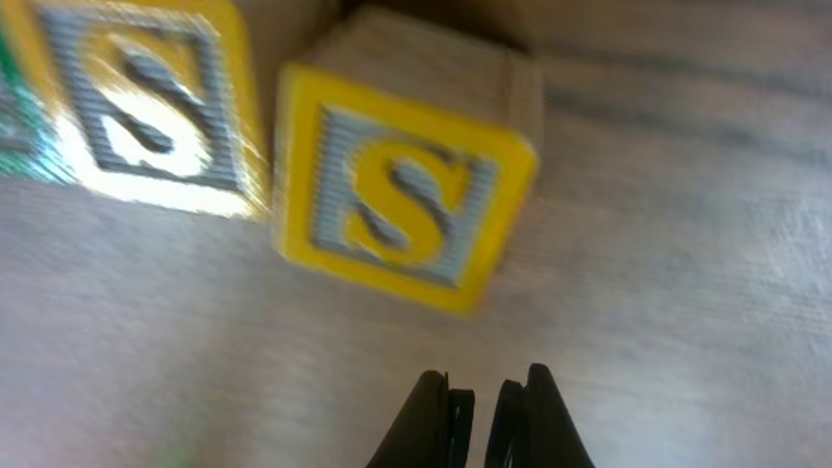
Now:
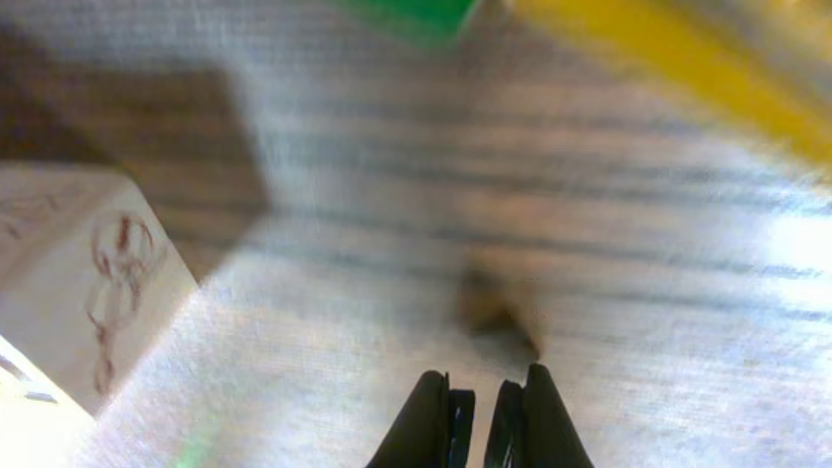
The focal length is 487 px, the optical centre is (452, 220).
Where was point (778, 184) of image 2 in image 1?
out of view
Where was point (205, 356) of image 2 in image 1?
hidden
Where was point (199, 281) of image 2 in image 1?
hidden
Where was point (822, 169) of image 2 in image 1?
out of view
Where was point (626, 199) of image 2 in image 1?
out of view
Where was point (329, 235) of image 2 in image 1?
[733, 105]
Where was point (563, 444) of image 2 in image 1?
on the gripper
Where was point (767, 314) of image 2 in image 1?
out of view
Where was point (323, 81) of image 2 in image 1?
out of view
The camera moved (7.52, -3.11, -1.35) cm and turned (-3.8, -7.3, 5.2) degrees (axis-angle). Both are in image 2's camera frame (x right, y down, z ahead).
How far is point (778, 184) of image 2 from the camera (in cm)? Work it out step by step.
In image 1: out of view, so can't triangulate
Depth by eye ≈ 6.2 cm
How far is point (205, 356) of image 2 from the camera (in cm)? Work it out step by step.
In image 1: hidden, so can't triangulate
Depth by eye ≈ 12.4 cm
